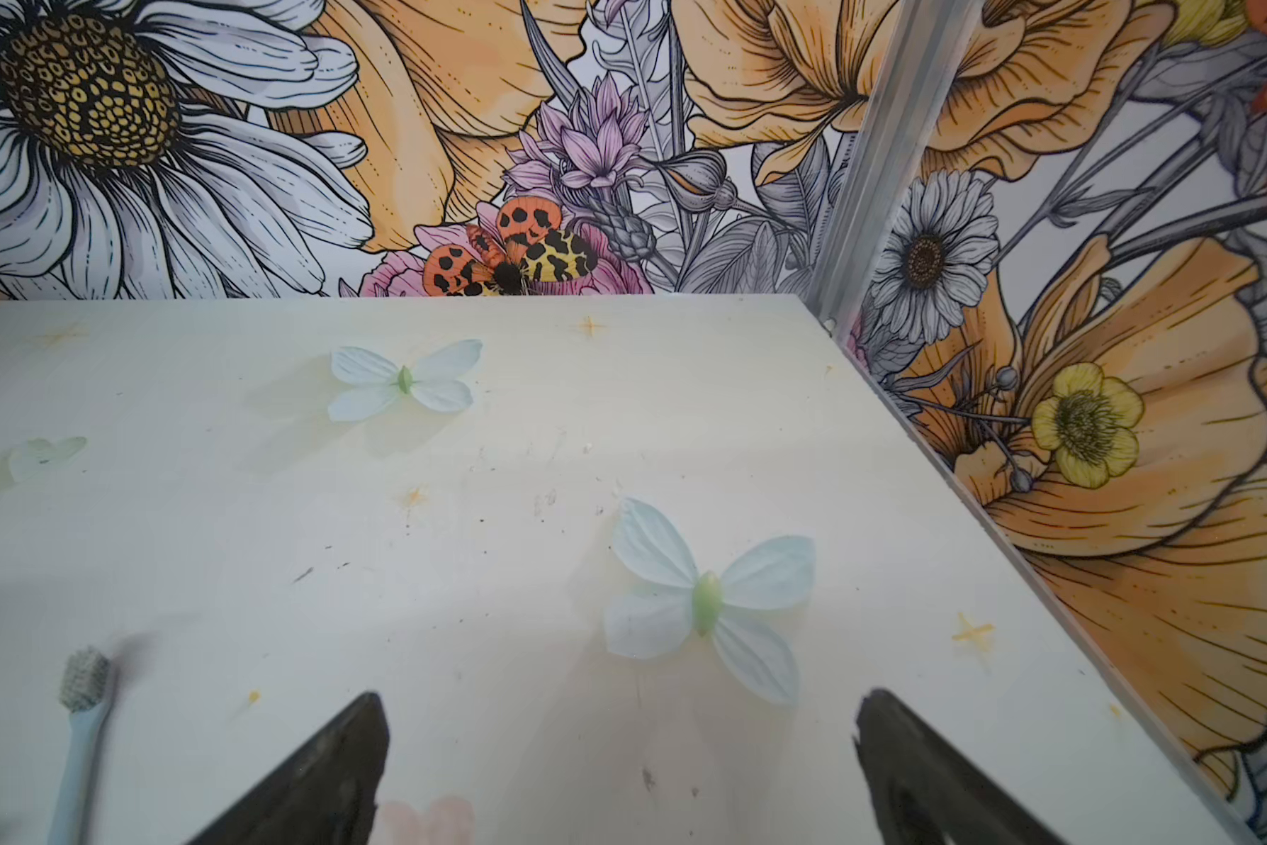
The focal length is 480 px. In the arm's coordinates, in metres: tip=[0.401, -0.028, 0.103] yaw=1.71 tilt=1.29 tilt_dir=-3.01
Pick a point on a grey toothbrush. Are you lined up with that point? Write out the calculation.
Grey toothbrush: at (88, 675)
Going straight down, the gripper lands at: (610, 830)
Gap right in the image: about -0.201 m
Gap up in the image: about 0.039 m
Image right, in the arm's axes = (cos(yaw), sin(yaw)) = (cos(1.71), sin(1.71)) = (-0.139, 0.990)
Image up, in the arm's axes = (-sin(yaw), cos(yaw)) = (-0.990, -0.139)
Move = gap right * image right + gap up * image up = -0.201 * (-0.139, 0.990) + 0.039 * (-0.990, -0.139) = (-0.011, -0.204) m
New position = tip + move = (0.401, -0.028) + (-0.011, -0.204) = (0.390, -0.232) m
Distance to move = sqrt((-0.011)^2 + (-0.204)^2) = 0.204 m
Lined up (within 0.02 m)? 0.204 >= 0.02, so no
